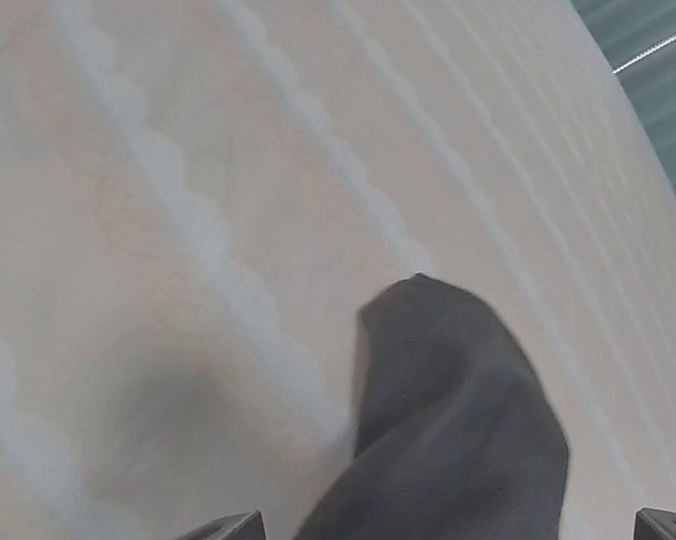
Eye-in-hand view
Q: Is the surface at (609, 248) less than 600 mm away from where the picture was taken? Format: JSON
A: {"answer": true}
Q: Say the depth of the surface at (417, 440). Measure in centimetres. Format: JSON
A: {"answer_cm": 10.6}
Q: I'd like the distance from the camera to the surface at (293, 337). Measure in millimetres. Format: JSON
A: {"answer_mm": 142}
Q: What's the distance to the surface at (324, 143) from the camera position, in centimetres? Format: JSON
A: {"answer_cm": 18.2}
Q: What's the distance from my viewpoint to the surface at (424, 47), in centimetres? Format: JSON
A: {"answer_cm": 26.6}
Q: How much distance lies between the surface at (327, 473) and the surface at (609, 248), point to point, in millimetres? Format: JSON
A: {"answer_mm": 352}
